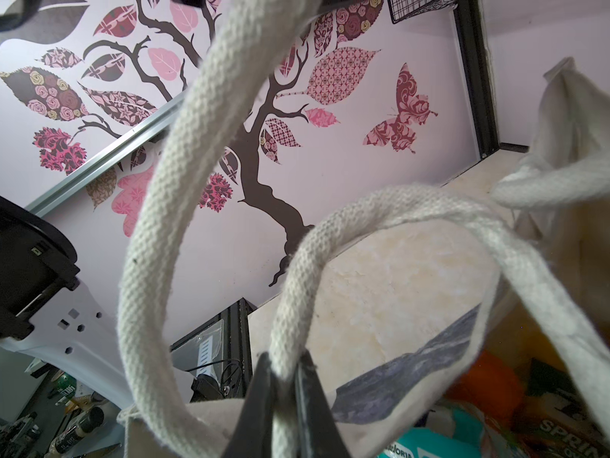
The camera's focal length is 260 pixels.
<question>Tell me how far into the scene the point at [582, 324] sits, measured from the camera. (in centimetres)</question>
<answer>9.1 centimetres or so.</answer>
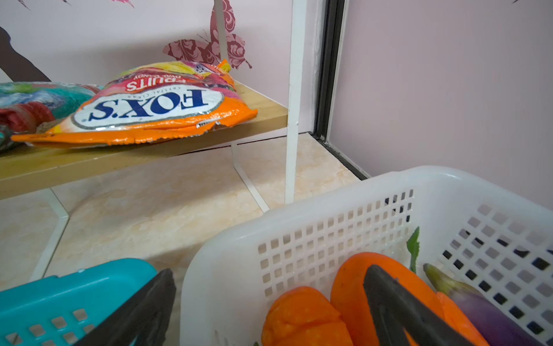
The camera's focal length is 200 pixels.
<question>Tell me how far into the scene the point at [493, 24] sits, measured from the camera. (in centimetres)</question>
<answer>22.4 centimetres or so.</answer>
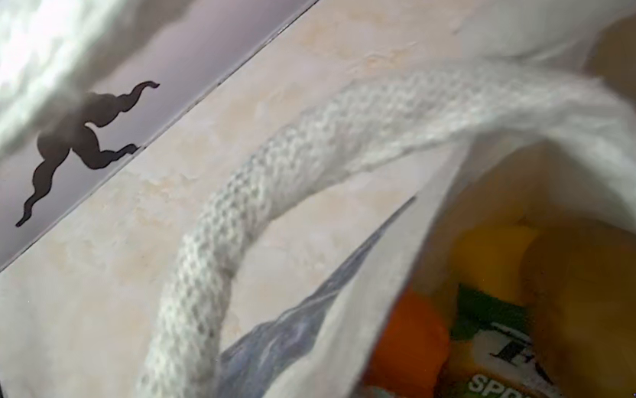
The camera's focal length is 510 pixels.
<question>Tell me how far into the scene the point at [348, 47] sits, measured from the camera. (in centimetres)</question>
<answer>58.6 centimetres or so.</answer>
